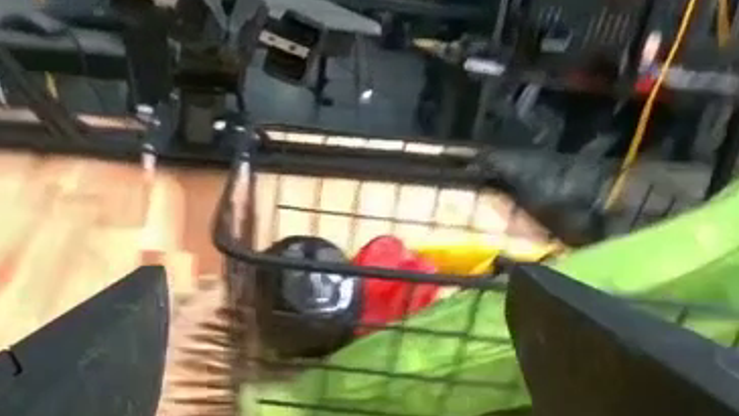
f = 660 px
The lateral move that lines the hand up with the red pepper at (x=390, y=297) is 4.8 centimeters right.
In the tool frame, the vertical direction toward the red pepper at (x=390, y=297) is down.
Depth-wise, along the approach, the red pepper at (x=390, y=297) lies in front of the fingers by 22.7 centimeters.
